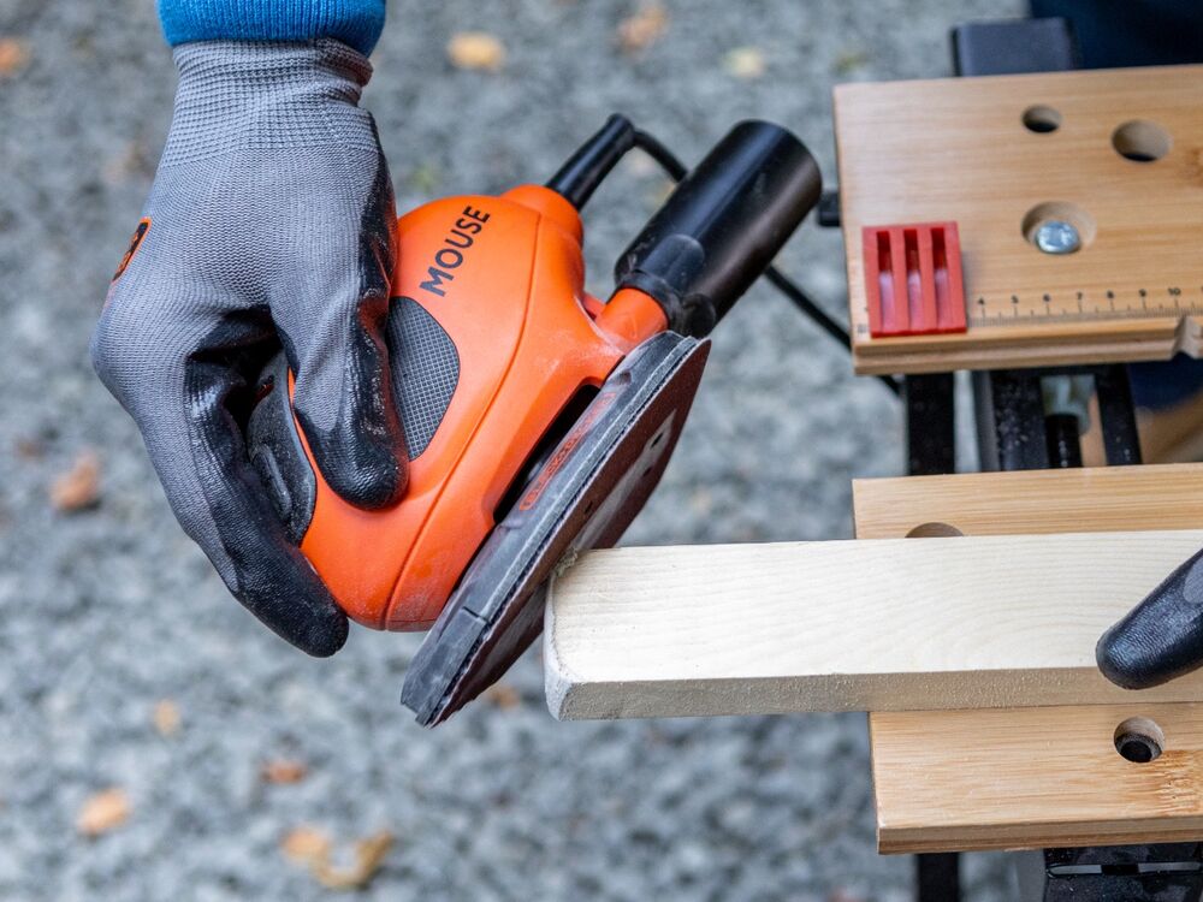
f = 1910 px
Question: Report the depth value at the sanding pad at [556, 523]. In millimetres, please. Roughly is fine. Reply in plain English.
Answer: The depth of the sanding pad at [556, 523] is 526 mm.

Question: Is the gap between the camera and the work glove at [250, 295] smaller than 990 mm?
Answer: yes

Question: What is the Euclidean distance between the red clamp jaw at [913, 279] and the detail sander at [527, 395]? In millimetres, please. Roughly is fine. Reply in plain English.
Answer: The actual distance between the red clamp jaw at [913, 279] and the detail sander at [527, 395] is close to 154 mm.

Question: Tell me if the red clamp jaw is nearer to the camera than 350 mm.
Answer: no

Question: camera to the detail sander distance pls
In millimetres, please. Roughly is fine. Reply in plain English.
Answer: The distance from the camera to the detail sander is 546 mm.

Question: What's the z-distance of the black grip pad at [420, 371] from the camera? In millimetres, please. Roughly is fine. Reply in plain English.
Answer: The distance from the camera to the black grip pad at [420, 371] comes out to 557 mm.

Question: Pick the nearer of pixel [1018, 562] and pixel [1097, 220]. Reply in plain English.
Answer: Looking at pixel [1018, 562] and pixel [1097, 220], the camera sits closer to pixel [1018, 562].

